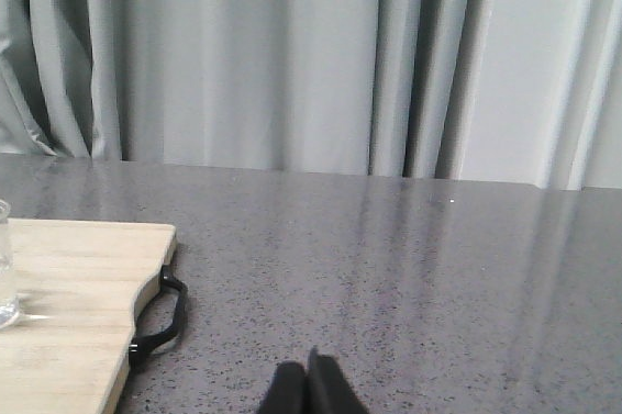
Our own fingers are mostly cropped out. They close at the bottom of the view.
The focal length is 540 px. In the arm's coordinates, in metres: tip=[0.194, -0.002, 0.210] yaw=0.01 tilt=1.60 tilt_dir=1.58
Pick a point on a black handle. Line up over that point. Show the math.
Black handle: pixel (160, 317)
Spot straight below the gripper: below the picture
Offset right in the picture ≈ -0.090 m
Offset up in the picture ≈ 0.215 m
Picture right, in the arm's axes = (cos(yaw), sin(yaw)) = (cos(0.01), sin(0.01)) = (1.000, 0.010)
Picture up, in the arm's axes = (-sin(yaw), cos(yaw)) = (-0.010, 1.000)
Move = offset right × picture right + offset up × picture up = -0.090 × (1.000, 0.010) + 0.215 × (-0.010, 1.000) = (-0.092, 0.214) m
Target = tip + move = (0.194, -0.002) + (-0.092, 0.214) = (0.102, 0.212) m
Distance to move = √((-0.092)² + 0.214²) = 0.233 m
Lined up before moving (within 0.02 m)? 0.233 ≥ 0.02, so no
